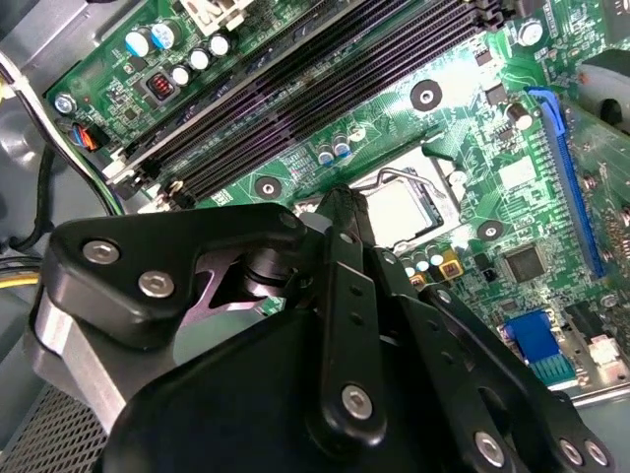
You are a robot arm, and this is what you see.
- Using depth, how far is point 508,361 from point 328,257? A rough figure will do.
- 53 mm
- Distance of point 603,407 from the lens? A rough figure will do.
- 191 mm
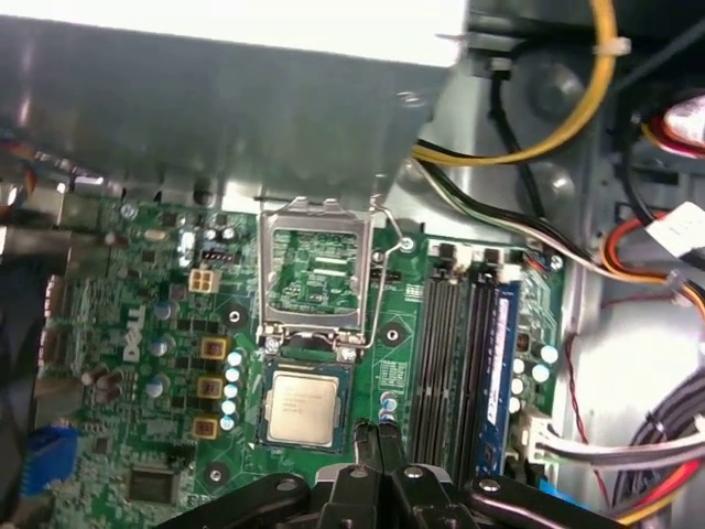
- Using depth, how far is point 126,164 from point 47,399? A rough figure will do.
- 102 mm
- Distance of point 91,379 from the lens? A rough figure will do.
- 194 mm
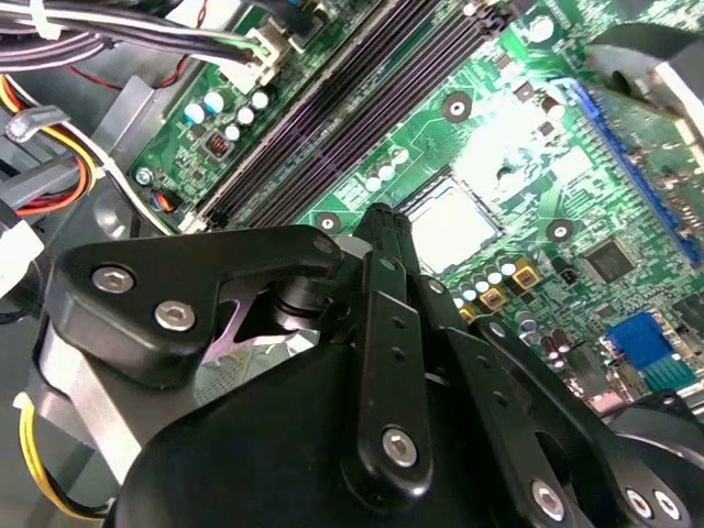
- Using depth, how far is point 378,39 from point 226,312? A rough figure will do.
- 116 mm
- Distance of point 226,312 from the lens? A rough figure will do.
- 98 mm
